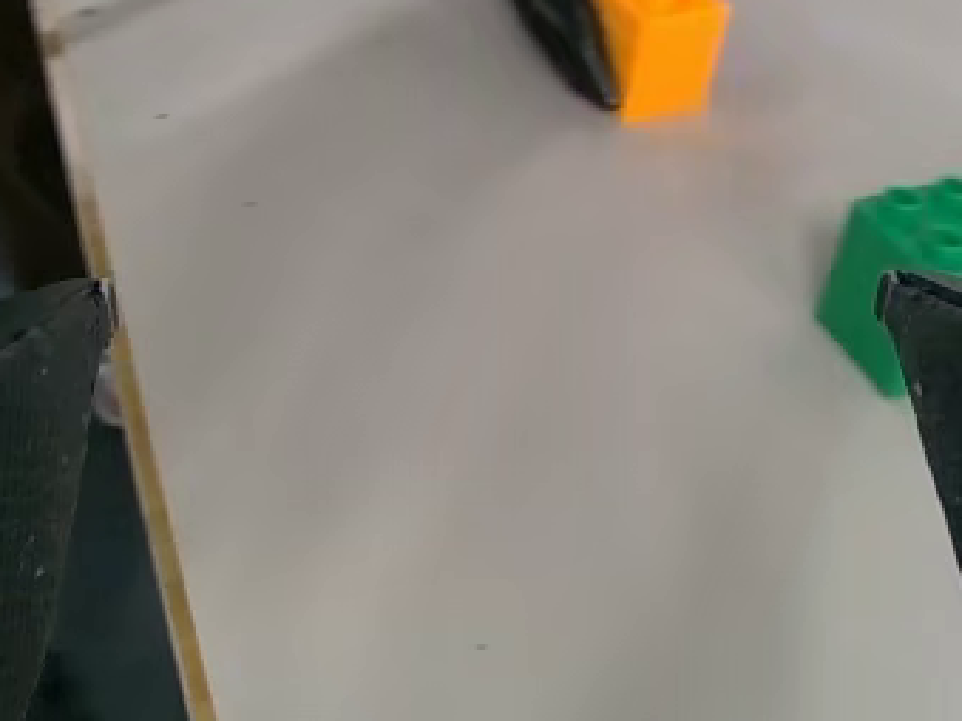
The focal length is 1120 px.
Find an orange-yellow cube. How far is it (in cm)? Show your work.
Location: (668, 18)
Edges: (608, 48), (728, 23)
Span in pixels = √((728 - 608)² + (48 - 23)²) = 123 px
Real span ≈ 3.7 cm
Depth = focal length · real span / span in pixels = 1120 · 3.7 / 123 = 33.7 cm
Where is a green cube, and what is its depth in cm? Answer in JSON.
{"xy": [937, 225], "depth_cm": 26.8}
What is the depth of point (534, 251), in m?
0.30
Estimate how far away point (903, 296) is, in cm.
10.0
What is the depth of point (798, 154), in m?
0.34
